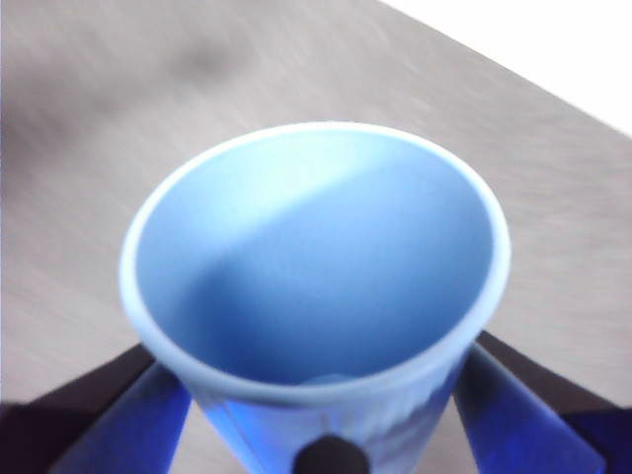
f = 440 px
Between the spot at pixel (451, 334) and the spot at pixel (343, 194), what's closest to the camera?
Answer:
That's the spot at pixel (451, 334).
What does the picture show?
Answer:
A blue cup is held between gripper fingers above a blurry grey-brown surface.
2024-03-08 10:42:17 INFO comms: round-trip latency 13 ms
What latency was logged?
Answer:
The logged round-trip latency was 13 ms.
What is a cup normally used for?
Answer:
Holding drinks
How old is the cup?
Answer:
The photo doesn't show how old the cup is.
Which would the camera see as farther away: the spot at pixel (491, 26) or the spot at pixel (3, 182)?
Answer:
The spot at pixel (491, 26), I'd say.
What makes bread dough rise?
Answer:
Gas produced by yeast
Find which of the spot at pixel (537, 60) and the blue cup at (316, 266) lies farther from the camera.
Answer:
The spot at pixel (537, 60) is deeper.
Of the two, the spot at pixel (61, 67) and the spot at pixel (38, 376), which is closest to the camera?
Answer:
Closer: the spot at pixel (38, 376)
